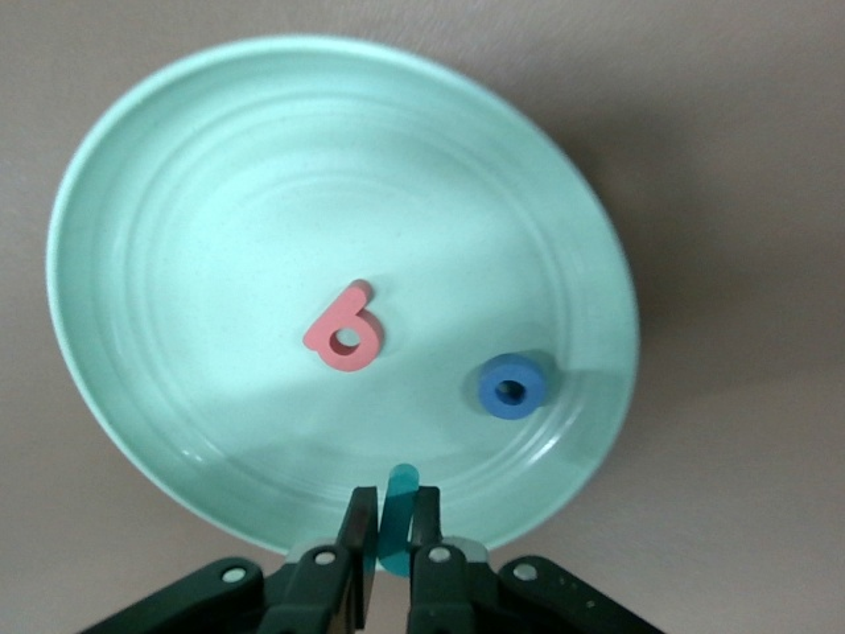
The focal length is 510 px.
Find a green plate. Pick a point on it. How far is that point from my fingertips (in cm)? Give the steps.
Where the fingertips would meet: at (394, 516), depth ~ 16.4 cm
Green plate: at (266, 198), depth ~ 16.9 cm
Forward = object depth - fingertip depth = 16.9 - 16.4 = 0.5 cm
Right of the fingertips ~ -4.3 cm
Down from the fingertips ~ -10.3 cm
Straight-line distance = sqrt(forward**2 + right**2 + down**2) = sqrt(0.5**2 + (-4.3)**2 + (-10.3)**2) = 11.2 cm
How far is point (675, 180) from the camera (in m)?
0.158
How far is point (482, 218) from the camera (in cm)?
16.2
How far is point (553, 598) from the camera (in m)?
0.100
